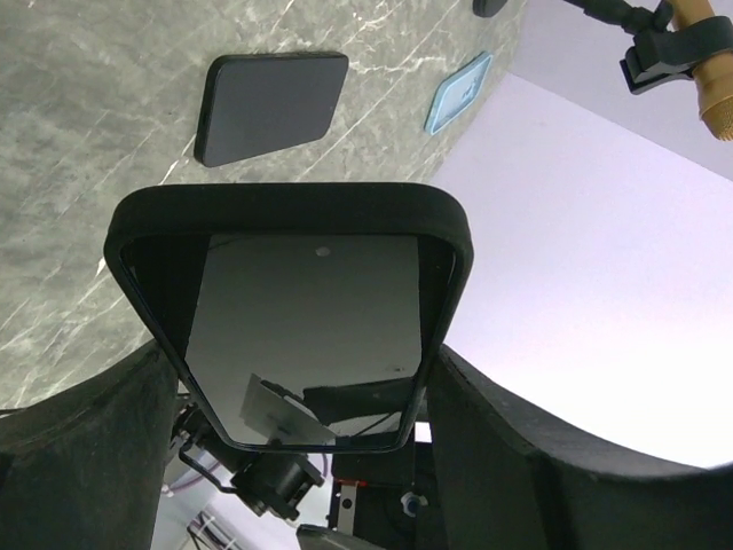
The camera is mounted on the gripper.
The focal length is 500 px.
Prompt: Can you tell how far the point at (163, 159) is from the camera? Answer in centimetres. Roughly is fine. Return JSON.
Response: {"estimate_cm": 29}

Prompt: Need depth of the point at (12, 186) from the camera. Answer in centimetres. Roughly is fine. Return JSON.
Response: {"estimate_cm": 21}

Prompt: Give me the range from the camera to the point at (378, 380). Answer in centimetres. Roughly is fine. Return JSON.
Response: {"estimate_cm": 14}

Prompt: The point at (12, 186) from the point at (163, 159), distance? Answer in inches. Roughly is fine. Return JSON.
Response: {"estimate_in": 4}

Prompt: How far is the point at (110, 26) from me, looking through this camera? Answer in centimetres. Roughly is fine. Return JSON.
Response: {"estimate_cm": 21}

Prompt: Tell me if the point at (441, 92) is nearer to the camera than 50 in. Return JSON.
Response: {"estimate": true}

